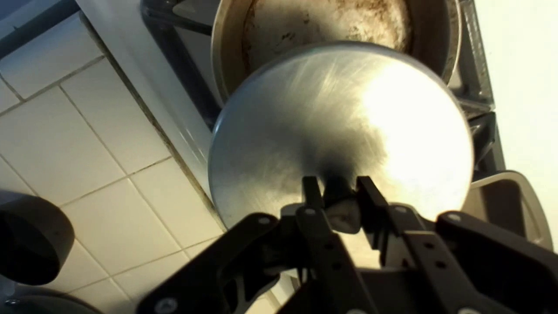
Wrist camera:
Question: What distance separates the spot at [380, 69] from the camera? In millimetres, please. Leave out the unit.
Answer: 164

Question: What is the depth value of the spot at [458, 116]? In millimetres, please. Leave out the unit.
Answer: 172

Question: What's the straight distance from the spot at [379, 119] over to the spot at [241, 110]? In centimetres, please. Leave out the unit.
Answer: 7.6

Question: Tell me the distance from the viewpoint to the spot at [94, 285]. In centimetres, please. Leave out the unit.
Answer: 42.4

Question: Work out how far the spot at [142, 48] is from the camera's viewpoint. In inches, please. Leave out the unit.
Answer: 11.6

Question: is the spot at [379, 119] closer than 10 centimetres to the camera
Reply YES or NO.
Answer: NO

